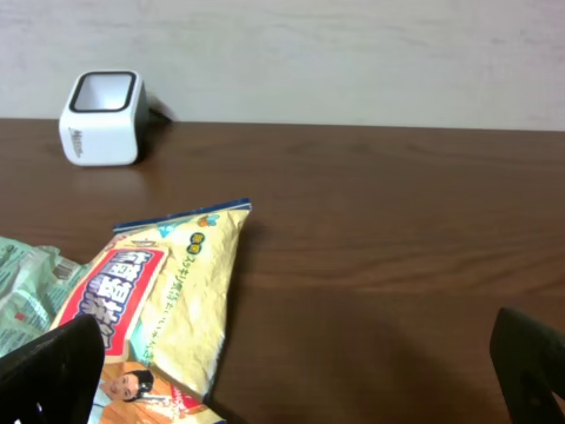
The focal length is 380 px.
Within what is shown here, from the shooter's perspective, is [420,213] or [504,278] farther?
[420,213]

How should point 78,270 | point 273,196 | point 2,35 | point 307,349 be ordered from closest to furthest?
point 307,349
point 78,270
point 273,196
point 2,35

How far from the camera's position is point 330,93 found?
0.56 meters

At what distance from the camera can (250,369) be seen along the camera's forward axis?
25.0 centimetres

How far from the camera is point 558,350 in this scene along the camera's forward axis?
0.236 feet

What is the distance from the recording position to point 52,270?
0.29 m

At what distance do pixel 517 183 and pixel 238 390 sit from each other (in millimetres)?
399

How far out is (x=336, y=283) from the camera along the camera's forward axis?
0.31 meters

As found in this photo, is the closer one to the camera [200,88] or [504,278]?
[504,278]

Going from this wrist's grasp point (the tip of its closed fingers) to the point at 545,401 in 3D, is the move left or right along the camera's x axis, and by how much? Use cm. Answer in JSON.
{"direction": "right", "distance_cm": 5.5}

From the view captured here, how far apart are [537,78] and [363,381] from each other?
1.726 ft

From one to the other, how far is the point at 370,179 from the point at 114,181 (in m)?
0.30

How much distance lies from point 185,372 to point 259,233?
0.16 m

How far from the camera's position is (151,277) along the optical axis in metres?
0.25

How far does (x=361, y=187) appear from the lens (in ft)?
1.43

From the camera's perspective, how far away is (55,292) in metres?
0.28

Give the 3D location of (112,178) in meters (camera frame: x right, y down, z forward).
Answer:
(-0.200, -0.039, 0.452)

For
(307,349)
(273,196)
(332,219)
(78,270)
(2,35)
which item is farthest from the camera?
(2,35)

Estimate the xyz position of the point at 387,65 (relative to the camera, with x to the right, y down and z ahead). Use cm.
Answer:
(14.9, -20.7, 53.5)

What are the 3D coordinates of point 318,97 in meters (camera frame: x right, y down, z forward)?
(0.053, -0.170, 0.564)

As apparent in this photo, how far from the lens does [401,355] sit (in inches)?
10.13

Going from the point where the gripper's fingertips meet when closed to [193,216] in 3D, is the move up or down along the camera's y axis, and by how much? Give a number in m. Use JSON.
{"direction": "up", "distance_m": 0.031}

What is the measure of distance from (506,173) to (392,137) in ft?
0.52

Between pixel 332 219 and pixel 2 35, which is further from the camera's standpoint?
pixel 2 35

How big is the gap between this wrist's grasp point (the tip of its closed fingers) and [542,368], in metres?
0.06

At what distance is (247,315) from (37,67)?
510 mm

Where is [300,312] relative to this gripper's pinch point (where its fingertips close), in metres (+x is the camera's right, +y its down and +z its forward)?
(0.012, 0.042, 0.194)
